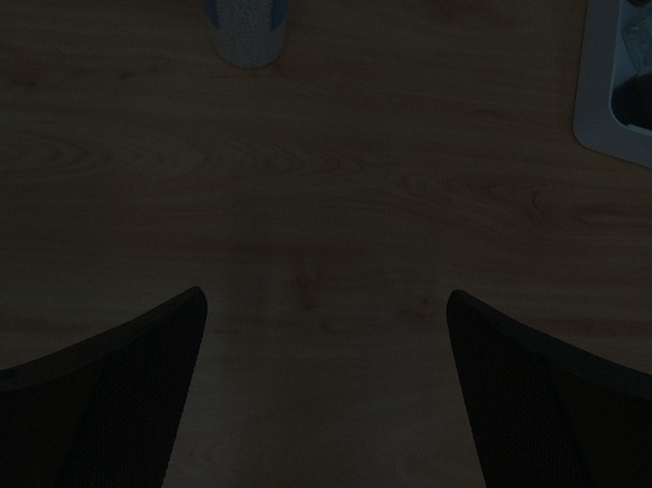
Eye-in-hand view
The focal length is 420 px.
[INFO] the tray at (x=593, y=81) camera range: 35.2 centimeters
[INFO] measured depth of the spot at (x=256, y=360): 29.4 centimeters
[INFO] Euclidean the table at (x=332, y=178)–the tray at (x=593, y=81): 23.9 centimeters
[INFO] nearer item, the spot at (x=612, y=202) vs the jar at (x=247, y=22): the jar at (x=247, y=22)
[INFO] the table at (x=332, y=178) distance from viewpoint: 32.7 centimeters
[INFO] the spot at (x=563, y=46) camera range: 38.2 centimeters
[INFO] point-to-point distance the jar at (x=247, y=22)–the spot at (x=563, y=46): 29.1 centimeters
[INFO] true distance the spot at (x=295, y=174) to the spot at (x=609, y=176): 27.4 centimeters
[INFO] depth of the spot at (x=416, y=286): 32.1 centimeters
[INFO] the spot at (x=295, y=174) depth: 32.3 centimeters
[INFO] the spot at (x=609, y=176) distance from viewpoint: 36.4 centimeters
